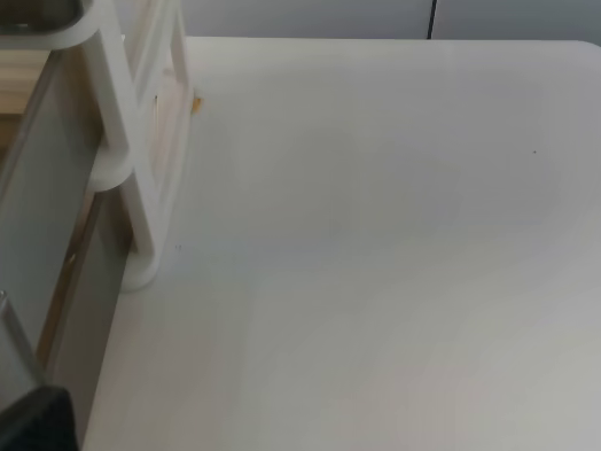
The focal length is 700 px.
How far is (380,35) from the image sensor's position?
71.9 centimetres

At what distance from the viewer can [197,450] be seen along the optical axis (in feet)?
1.270

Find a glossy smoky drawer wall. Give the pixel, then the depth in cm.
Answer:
(24, 204), 29.4 cm

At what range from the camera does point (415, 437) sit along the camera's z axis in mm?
394

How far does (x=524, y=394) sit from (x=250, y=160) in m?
0.257

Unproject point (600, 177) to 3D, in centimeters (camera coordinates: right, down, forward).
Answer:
(22.8, -3.7, 52.8)

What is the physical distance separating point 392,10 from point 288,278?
1.170 ft

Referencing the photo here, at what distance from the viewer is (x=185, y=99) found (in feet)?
1.814

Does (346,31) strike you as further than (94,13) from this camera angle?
Yes

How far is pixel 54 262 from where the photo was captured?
13.14 inches

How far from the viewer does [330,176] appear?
20.63 inches

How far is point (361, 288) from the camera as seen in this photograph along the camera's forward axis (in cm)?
45.9

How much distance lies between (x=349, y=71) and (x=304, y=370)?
0.950 ft

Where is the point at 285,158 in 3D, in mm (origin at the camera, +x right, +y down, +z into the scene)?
(-12, -51, 534)

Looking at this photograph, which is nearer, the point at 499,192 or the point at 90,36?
the point at 90,36

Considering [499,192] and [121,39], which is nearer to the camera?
[121,39]

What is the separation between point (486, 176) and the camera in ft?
1.731

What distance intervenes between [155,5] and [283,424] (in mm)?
281
